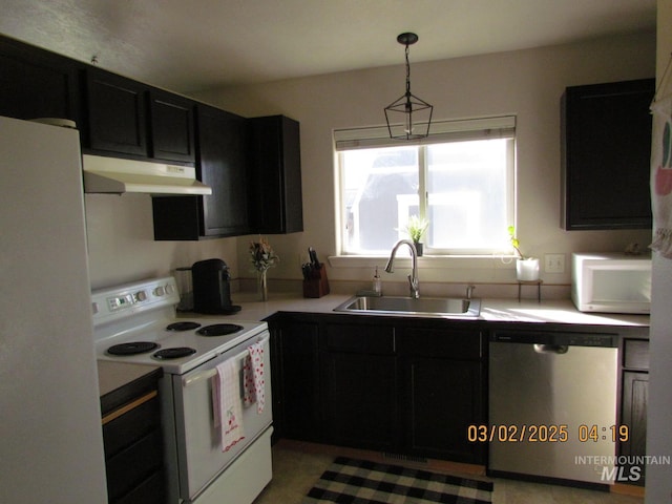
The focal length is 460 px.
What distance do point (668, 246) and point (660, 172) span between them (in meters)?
0.20

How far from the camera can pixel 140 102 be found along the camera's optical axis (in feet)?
7.04

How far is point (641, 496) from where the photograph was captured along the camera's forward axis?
7.30 feet

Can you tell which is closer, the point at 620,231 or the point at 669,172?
the point at 669,172

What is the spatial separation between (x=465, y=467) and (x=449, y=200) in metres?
1.61

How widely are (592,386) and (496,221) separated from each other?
1.15 m

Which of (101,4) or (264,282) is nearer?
(101,4)

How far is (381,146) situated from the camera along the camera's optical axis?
121 inches

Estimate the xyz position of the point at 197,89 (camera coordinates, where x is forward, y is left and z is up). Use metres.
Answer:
(3.33, 1.00, 1.18)

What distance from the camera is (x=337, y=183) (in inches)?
127

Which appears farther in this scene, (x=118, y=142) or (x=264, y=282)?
(x=264, y=282)

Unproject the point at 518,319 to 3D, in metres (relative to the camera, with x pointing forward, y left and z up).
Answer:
(2.31, -0.92, -0.34)

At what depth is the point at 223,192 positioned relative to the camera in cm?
274

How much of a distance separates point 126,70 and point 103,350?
1.72m

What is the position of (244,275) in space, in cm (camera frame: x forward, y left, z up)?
(348, 70, -18)

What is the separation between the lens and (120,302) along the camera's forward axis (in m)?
2.24

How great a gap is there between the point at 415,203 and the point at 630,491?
1.95 meters

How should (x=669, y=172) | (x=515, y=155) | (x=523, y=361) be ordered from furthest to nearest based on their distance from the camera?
1. (x=515, y=155)
2. (x=523, y=361)
3. (x=669, y=172)

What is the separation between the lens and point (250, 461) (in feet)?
7.23

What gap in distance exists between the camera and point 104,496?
1.26 m

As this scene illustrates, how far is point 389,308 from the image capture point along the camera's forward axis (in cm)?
302

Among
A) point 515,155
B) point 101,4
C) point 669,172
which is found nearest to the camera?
point 669,172

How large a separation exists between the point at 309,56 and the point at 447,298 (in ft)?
5.63
